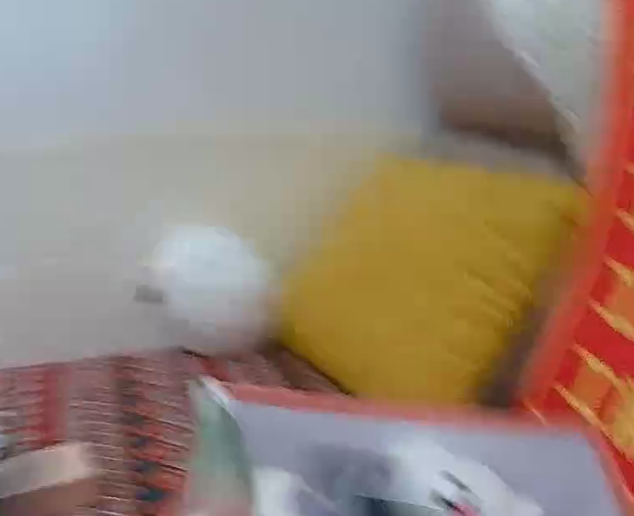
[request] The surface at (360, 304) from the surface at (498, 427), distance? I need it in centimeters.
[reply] About 27.0 cm.
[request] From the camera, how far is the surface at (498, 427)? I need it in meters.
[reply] About 0.384 m.
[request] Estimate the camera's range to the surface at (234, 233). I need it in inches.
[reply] About 29.2 in.
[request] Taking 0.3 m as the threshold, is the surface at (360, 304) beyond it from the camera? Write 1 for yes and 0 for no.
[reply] 1
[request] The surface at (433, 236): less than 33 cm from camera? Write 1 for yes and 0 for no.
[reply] 0
